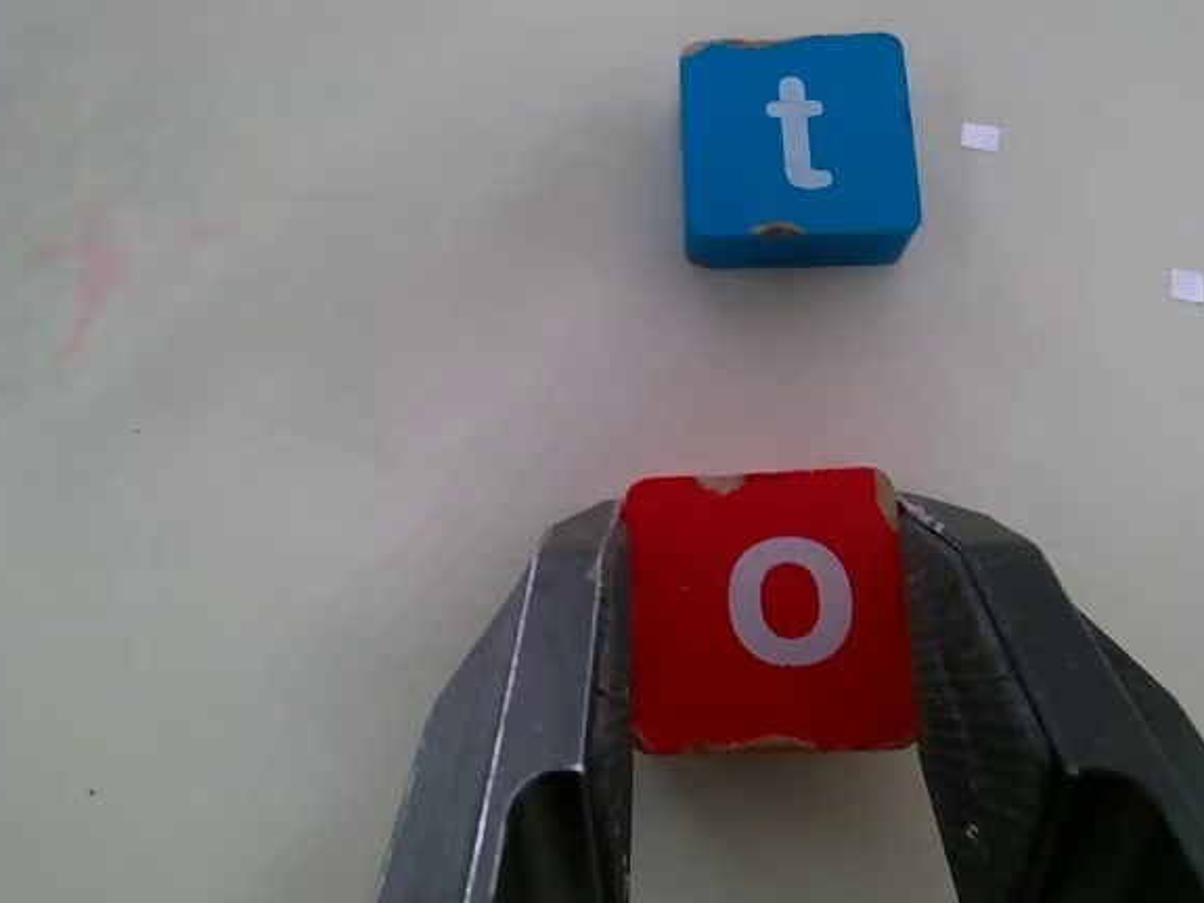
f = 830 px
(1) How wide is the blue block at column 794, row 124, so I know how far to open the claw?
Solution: For the blue block at column 794, row 124, the width is 3.0 cm.
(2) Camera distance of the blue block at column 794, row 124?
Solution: The camera is separated from the blue block at column 794, row 124 by 10.7 cm.
